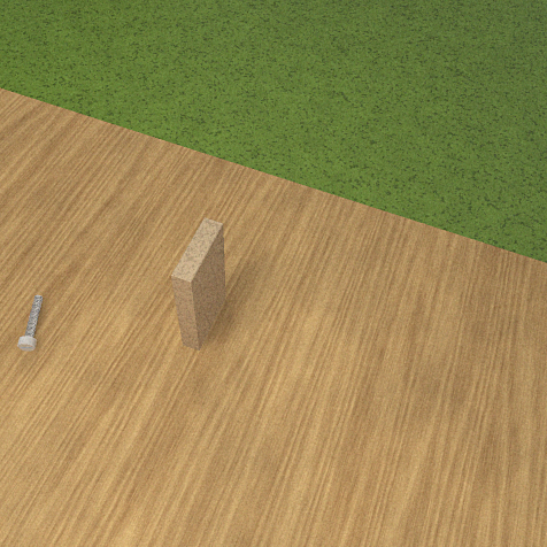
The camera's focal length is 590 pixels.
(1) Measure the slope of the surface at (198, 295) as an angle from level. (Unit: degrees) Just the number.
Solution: 90
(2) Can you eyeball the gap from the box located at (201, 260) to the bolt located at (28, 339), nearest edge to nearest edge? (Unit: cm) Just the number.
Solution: 13.0
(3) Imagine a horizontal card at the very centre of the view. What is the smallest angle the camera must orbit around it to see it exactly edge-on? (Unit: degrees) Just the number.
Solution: 55
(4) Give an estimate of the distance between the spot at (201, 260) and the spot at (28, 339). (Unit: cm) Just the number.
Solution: 18.7
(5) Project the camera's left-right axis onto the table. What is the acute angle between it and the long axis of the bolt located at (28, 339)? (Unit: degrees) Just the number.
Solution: 89
